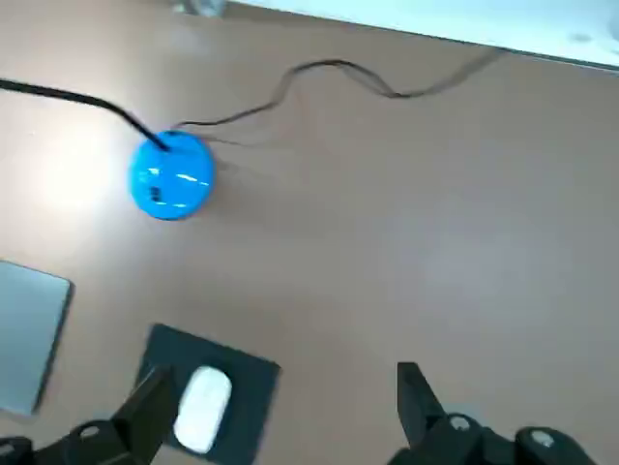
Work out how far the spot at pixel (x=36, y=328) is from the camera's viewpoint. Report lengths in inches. Maybe 23 inches.
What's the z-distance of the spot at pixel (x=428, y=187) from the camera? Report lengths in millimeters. 528 millimeters or so.
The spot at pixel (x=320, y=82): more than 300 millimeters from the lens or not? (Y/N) Y
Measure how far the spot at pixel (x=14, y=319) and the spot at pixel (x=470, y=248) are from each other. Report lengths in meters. The distance is about 0.70 meters.
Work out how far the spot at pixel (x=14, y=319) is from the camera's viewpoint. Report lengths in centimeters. Depth: 59 centimeters.
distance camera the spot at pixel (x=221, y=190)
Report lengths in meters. I'd say 0.57 meters.
